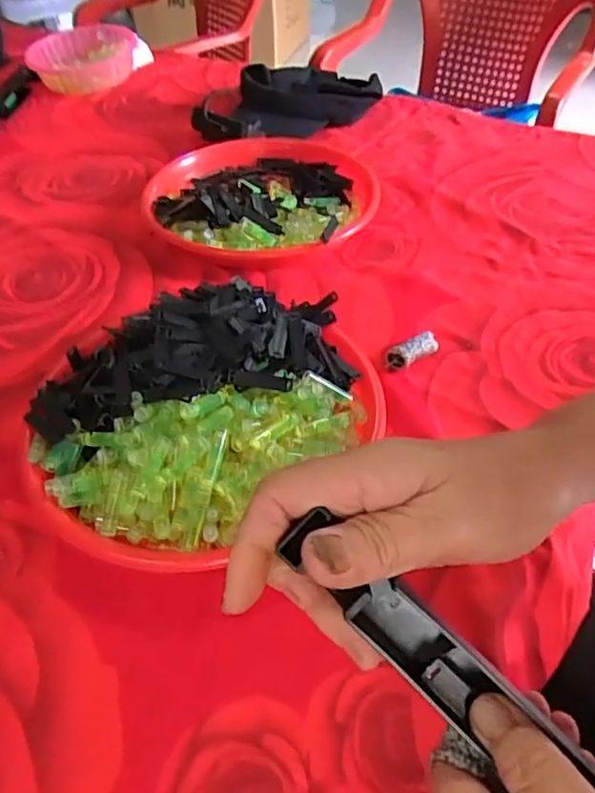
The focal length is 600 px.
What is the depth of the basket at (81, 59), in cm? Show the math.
Edge pixels: (25, 64), (137, 38)
Actual span ≈ 17.4 cm
Span in the image = √((137 - 25)² + (64 - 38)²) = 115 px
Distance = focal length × actual span / span in the image = 600 × 17.4 / 115 = 90.8 cm
